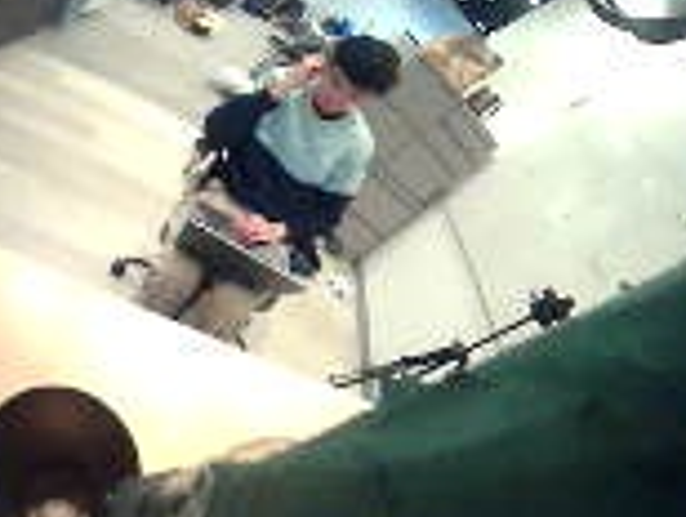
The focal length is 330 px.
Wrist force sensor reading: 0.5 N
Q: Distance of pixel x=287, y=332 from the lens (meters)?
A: 1.75
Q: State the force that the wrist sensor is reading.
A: The wrist force sensor is reading 0.5 N.
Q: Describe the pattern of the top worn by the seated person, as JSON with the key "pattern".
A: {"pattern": "color-blocked, with a light upper section and a dark lower section"}
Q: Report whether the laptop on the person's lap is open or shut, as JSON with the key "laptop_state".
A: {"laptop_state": "open"}
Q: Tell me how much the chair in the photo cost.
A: I can't tell the chair's price from the photo.
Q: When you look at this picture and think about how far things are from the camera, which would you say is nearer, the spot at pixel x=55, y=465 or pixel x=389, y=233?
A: spot at pixel x=55, y=465
